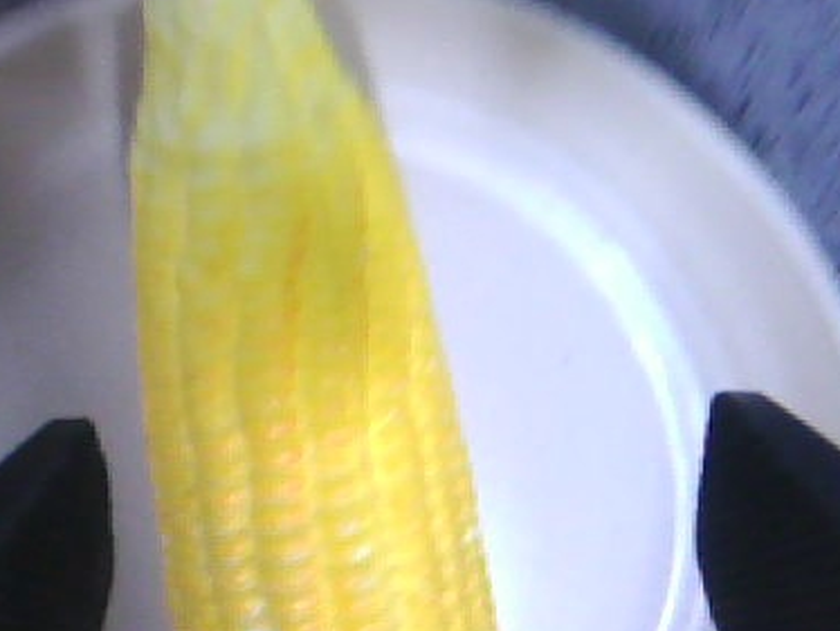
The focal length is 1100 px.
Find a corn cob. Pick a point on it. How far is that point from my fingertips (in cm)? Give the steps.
Where the fingertips would meet: at (399, 476), depth ~ 12.0 cm
Corn cob: at (331, 607), depth ~ 14.2 cm
Ahead = object depth - fingertip depth = 14.2 - 12.0 = 2.2 cm
Right of the fingertips ~ -0.9 cm
Down from the fingertips ~ 2.2 cm
Distance = sqrt(ahead**2 + right**2 + down**2) = sqrt(2.2**2 + (-0.9)**2 + 2.2**2) = 3.2 cm
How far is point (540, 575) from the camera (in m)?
0.19
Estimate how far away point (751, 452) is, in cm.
10.5
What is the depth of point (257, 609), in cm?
13.9
